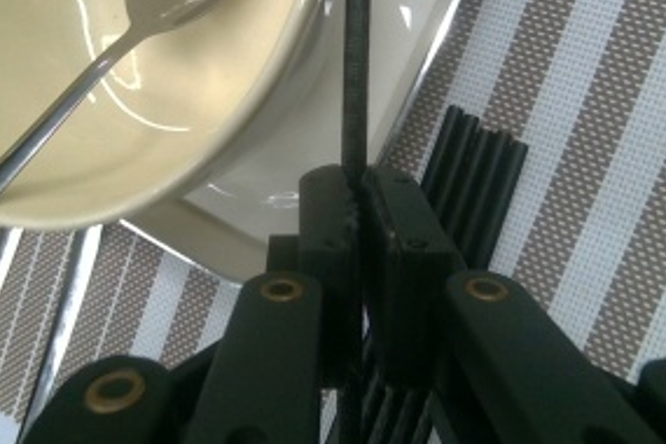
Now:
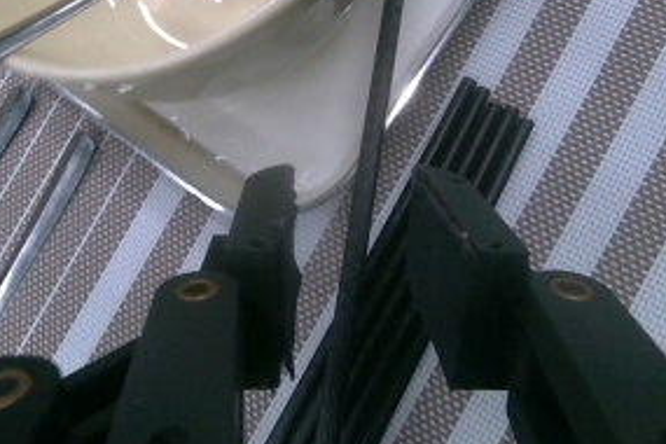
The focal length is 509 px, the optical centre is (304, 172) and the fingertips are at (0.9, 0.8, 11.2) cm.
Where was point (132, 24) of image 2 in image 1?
[111, 116]
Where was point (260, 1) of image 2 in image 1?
[231, 62]
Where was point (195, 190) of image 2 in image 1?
[199, 265]
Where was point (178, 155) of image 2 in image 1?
[179, 227]
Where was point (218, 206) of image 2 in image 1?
[224, 279]
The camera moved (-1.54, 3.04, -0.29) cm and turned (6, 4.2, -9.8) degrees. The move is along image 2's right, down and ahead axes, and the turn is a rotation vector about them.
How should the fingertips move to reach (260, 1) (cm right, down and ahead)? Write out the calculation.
Same point in image 1: (231, 62)
Lens distortion: small
Corrected for the turn = (231, 62) rotated by (-6, -4.2, 9.8) degrees = (210, 102)
Disparity in y = 102 - 1 = 101 px
Pixels from centre = 102 - 172 = -70 px
Depth = (focal length · move down - pixels from centre · move ahead) / disparity = (509 · 3.04 - (-70) · (-0.29)) / 101 = (1547.36 - 20.3) / 101 = 1527.06 / 101 = 15.1 cm
Right of the camera = (x - centre x) · depth / focal length = (260 - 304) · 15.1 / 509 = -1.3 cm
Down from the camera = (y - centre y) · depth / focal length = (1 - 172) · 15.1 / 509 = -5.1 cm
From the fingertips = (right, down, depth) - fingertips = (-1.3, -5.1, 15.1) - (0.9, 0.8, 11.2) = (-2.2, -5.9, 3.9) cm
Between the fingers? no
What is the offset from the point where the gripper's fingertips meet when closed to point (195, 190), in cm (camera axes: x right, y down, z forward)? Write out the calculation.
Same point in image 1: (199, 265)
Lens distortion: small
Corrected for the turn = (199, 265) rotated by (-6, -4.2, 9.8) degrees = (137, 300)
Disparity in y = 300 - 190 = 110 px
Pixels from centre = 300 - 172 = 128 px
Depth = (focal length · move down - pixels from centre · move ahead) / disparity = (509 · 3.04 - 128 · (-0.29)) / 110 = (1547.36 - (-37.12)) / 110 = 1584.48 / 110 = 14.4 cm
Right of the camera = (x - centre x) · depth / focal length = (195 - 304) · 14.4 / 509 = -3.1 cm
Down from the camera = (y - centre y) · depth / focal length = (190 - 172) · 14.4 / 509 = 0.5 cm
From the fingertips = (right, down, depth) - fingertips = (-3.1, 0.5, 14.4) - (0.9, 0.8, 11.2) = (-4.0, -0.3, 3.2) cm
Between the fingers? no
